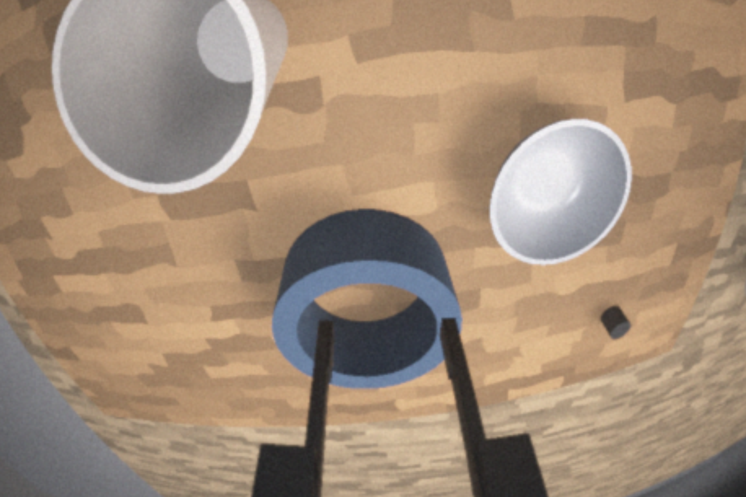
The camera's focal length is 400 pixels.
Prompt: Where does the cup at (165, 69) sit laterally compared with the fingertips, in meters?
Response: Around 0.092 meters to the left.

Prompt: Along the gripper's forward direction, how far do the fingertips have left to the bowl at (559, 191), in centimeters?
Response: I'd say 9.0 centimeters.

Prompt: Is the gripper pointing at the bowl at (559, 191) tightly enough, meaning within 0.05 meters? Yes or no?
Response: No

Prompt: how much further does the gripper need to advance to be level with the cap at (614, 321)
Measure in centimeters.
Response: About 8.3 centimeters.

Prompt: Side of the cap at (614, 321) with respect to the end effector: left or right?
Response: Going by the photo, right.

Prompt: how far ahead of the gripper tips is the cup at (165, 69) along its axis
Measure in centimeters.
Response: The cup at (165, 69) is 5.1 centimeters ahead.

